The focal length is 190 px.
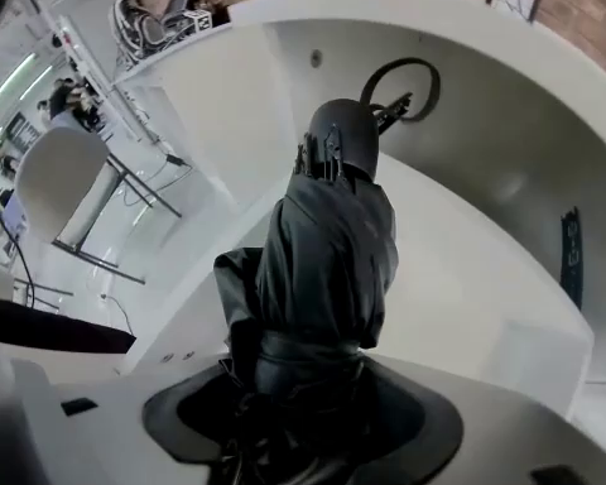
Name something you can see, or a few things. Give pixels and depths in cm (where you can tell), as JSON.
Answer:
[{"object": "black folded umbrella", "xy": [328, 243], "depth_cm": 7.0}, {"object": "white drawer", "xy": [543, 360]}]

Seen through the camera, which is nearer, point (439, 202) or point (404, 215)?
point (439, 202)

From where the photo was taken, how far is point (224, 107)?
578 millimetres

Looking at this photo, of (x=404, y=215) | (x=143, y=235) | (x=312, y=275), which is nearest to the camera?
(x=312, y=275)

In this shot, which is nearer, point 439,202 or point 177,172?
point 439,202

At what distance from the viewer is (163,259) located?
87.0 centimetres

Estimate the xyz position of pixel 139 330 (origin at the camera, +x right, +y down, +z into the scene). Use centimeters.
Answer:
(-83.9, 43.3, 73.2)

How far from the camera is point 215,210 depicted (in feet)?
3.117

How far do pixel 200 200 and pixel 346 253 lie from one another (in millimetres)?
1137

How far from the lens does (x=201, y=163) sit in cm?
80.4

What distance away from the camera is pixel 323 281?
0.228 feet

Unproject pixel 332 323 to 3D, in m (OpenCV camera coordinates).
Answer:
(0.011, 0.031, 0.069)

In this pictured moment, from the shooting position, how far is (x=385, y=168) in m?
0.154

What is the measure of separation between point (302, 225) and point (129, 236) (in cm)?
146.9

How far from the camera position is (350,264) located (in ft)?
0.231

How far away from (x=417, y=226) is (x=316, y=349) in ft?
0.498

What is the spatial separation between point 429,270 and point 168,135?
4.038 ft

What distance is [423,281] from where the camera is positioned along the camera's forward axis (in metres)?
0.169
